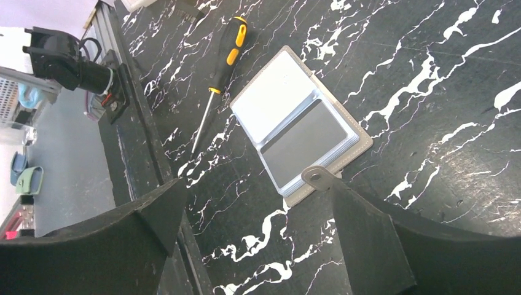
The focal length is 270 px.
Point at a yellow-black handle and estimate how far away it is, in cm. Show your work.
Position in the image: (234, 35)
Opposite edges: (220, 93), (238, 16)
Span in the image = √((238 − 220)² + (93 − 16)²) = 79 px
Physical span ≈ 10.2 cm
Distance = focal length × physical span / span in the image = 270 × 10.2 / 79 = 34.9 cm
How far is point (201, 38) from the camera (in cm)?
42.5
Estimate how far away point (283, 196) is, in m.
0.283
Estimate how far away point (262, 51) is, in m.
0.342
